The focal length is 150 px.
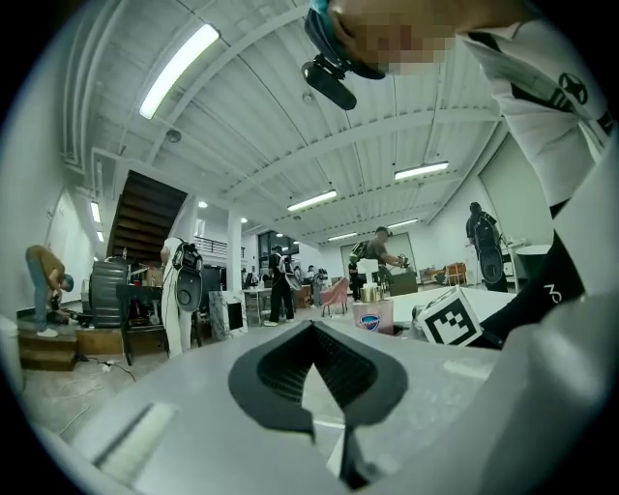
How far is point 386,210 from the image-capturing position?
432.5cm

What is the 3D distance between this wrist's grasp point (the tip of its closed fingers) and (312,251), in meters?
4.784

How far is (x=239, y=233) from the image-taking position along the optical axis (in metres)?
2.928

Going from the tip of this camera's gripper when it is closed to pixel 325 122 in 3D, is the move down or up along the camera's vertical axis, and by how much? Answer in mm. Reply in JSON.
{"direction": "up", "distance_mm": 1741}

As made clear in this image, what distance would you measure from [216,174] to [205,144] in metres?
0.680

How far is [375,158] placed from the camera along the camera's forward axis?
2.259 m

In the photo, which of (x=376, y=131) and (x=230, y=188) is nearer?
(x=376, y=131)

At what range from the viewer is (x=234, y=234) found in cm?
281.0

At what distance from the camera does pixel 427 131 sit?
1593 mm

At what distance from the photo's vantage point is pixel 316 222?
14.515 feet

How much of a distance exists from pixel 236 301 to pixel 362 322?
7.753ft

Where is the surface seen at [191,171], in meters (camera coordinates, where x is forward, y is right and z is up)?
(1.935, -2.068, 1.326)

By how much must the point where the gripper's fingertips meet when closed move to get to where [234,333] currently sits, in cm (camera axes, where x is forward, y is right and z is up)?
(176.3, -115.4, -123.3)

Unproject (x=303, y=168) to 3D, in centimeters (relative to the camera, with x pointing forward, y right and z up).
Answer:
(245.0, -13.3, 144.1)

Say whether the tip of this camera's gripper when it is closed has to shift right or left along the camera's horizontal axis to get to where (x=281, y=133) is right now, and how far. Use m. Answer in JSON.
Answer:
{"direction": "left", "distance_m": 0.407}

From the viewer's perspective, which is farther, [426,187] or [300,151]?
[426,187]

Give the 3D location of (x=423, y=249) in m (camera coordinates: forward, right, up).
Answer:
(4.639, 4.178, -0.072)

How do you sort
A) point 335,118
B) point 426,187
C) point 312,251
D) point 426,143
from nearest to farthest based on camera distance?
point 335,118 → point 426,143 → point 426,187 → point 312,251

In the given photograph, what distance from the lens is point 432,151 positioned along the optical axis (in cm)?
194.9

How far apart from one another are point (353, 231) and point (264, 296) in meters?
3.375

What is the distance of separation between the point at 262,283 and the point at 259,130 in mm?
3129

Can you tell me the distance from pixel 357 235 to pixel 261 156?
3.829 m

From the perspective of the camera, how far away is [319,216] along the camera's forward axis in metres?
4.195

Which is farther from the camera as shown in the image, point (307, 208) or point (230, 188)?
point (307, 208)

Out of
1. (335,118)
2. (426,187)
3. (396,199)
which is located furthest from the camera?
(396,199)

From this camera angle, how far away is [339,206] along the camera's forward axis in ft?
12.019

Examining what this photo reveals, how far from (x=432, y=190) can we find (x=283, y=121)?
13.724 feet
